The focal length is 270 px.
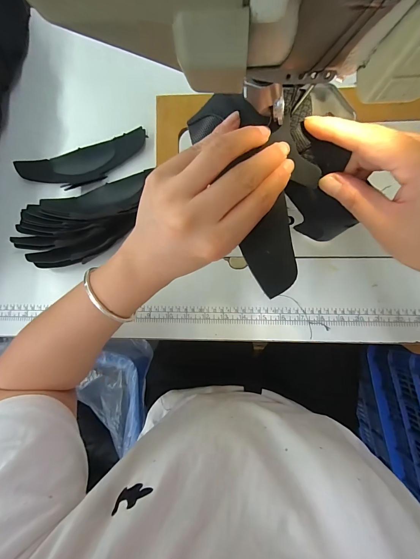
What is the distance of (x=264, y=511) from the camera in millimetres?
217

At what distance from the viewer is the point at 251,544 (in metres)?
0.198

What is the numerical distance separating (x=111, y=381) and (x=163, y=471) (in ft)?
1.170

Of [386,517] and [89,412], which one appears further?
[89,412]

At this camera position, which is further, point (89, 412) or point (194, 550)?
point (89, 412)

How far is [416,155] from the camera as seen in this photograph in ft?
0.500

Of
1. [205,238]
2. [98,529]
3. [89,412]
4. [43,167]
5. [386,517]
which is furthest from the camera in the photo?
[89,412]

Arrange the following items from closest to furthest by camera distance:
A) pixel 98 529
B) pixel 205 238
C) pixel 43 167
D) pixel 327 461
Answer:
1. pixel 205 238
2. pixel 98 529
3. pixel 327 461
4. pixel 43 167

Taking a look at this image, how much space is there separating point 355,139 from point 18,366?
34.2 cm

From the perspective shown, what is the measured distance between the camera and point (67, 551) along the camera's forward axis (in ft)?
0.558

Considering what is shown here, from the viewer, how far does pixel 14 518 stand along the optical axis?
7.01 inches

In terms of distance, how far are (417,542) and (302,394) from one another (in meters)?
0.332

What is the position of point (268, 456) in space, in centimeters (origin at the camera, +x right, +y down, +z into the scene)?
(5.5, 16.6, 25.6)

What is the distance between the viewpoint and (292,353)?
0.551 meters

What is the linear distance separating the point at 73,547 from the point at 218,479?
11.0 centimetres

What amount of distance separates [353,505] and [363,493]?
0.60 inches

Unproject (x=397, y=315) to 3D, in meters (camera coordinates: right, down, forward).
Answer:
(0.243, 0.047, 0.356)

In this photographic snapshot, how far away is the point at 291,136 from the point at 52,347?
275 mm

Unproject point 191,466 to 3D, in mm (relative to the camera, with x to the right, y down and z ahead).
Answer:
(-16, 161, 235)

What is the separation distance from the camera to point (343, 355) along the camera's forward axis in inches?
21.01

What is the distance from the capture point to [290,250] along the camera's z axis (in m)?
0.181

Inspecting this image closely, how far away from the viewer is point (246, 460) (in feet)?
0.821

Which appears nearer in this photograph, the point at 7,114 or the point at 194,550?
the point at 194,550
